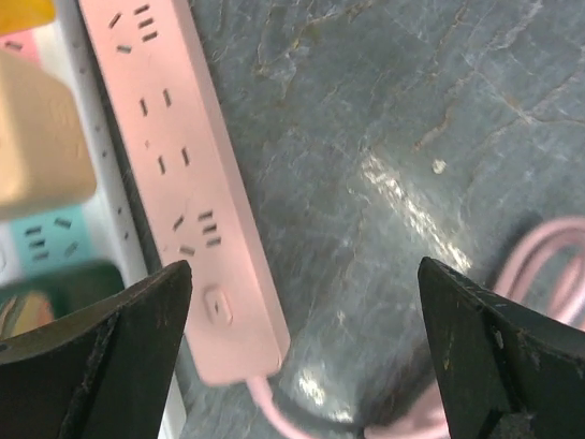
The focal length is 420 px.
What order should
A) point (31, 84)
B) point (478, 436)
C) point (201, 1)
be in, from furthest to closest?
point (201, 1)
point (31, 84)
point (478, 436)

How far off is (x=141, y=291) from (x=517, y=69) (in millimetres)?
224

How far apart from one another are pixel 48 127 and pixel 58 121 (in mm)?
11

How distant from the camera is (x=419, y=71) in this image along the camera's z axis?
0.23 metres

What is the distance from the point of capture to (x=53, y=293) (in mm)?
145

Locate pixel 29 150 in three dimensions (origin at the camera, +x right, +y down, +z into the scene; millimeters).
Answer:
(-89, -23, 144)

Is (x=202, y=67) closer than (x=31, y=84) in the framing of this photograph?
No

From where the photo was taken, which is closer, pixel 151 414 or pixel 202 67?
pixel 151 414

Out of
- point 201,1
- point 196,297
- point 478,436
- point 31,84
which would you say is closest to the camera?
point 478,436

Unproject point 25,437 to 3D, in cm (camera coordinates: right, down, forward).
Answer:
(-4.1, 3.4, 6.6)

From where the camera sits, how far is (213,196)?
0.20 m

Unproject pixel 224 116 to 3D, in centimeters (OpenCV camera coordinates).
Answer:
(-3.6, -5.5, 22.6)

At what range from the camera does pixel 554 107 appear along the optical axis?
0.23 metres

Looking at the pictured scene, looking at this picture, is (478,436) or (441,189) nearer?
(478,436)

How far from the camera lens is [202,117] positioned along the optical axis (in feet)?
0.64

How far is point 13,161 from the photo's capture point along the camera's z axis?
139mm

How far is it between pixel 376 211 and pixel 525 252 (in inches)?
3.40

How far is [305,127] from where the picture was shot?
22.6cm

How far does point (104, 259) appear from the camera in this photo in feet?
0.65

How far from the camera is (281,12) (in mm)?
224

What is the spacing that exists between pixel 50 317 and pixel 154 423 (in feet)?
0.18

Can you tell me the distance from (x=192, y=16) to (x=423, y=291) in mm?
183

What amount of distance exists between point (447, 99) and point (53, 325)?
210 mm
